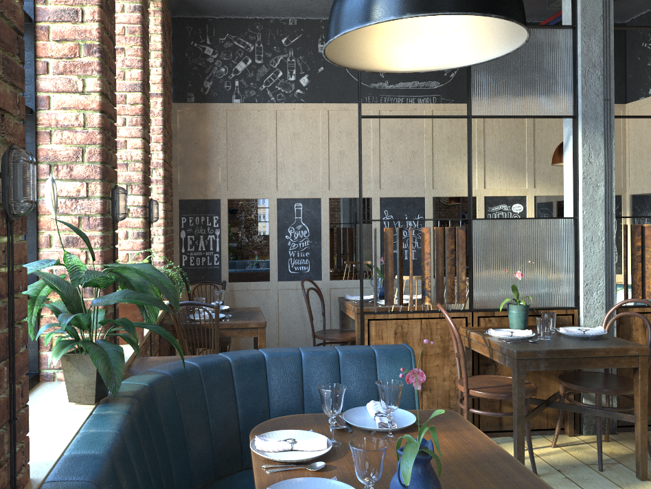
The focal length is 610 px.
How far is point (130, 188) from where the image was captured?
3412mm

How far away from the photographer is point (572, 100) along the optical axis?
4.15 metres

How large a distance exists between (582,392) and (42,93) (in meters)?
3.55

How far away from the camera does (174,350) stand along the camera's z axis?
4831mm

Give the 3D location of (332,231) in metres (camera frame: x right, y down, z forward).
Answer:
(0.06, -0.12, 5.67)

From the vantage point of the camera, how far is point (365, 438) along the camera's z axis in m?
1.59

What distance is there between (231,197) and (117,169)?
212 centimetres

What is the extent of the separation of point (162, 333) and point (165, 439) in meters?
0.44

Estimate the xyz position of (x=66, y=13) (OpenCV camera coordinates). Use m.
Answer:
(-0.98, -0.87, 2.19)

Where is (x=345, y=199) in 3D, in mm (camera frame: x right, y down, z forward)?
(184, -424, 5680)

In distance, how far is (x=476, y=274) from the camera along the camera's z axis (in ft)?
13.4

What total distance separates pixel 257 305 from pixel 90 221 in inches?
134

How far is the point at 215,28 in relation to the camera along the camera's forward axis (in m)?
5.44

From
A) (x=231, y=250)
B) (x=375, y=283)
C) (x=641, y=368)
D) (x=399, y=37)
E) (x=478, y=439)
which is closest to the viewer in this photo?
(x=399, y=37)

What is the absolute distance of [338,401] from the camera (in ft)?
6.69

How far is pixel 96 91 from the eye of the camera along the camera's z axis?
7.27 feet

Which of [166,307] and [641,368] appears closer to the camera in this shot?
[166,307]

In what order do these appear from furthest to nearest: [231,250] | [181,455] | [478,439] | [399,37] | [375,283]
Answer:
[231,250], [375,283], [181,455], [478,439], [399,37]

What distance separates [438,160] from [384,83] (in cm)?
89

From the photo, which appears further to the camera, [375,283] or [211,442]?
[375,283]

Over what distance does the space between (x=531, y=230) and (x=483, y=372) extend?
3.21ft

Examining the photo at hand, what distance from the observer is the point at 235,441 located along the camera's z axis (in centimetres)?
257

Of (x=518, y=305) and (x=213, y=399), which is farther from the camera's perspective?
(x=518, y=305)
